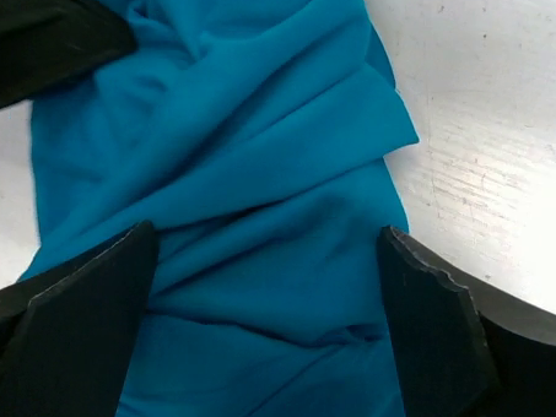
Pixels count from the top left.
- What's the distance to the point at (426, 299) from the camera position (inches)? Reply in plain English.
- 4.2 inches, roughly.
- From the camera, how far is the point at (169, 229) (inches)? Reply in plain English.
- The point at (169, 229) sits about 6.0 inches away.
- Camera distance of the point at (85, 142) (inches)? Reply in plain English.
- 7.7 inches.
